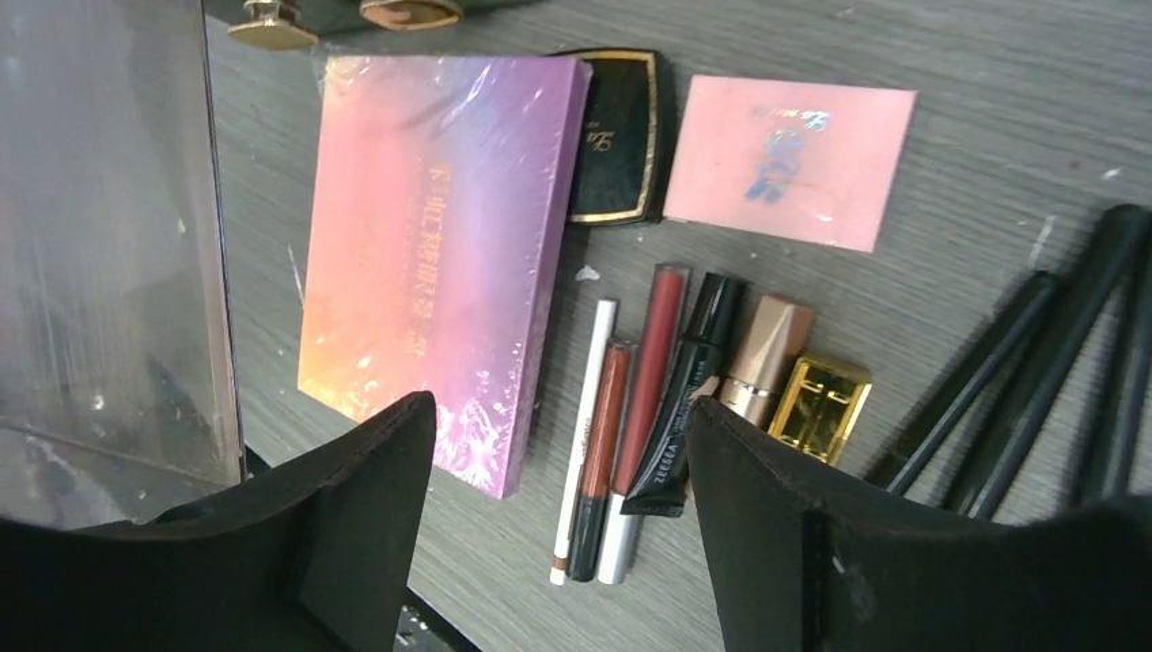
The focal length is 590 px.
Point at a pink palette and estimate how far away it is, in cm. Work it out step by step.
Location: (789, 146)
Opposite edges: (680, 136), (894, 172)
Size in pixels = sqrt((894 - 680)^2 + (172 - 136)^2) = 217 px
Physical size ≈ 7.2 cm
Depth = focal length * physical size / size in pixels = 590 * 7.2 / 217 = 19.6 cm
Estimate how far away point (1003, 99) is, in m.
0.179
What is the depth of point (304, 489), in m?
0.084
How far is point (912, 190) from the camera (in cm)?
19.2
